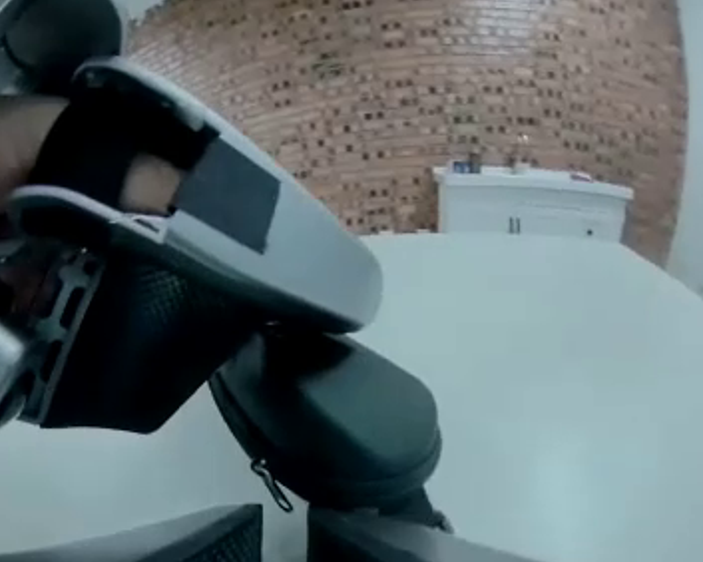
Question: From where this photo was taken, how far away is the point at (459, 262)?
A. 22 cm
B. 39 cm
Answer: B. 39 cm

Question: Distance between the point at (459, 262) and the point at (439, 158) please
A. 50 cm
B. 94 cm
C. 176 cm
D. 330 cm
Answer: C. 176 cm

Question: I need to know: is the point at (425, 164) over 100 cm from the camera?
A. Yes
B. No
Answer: A. Yes

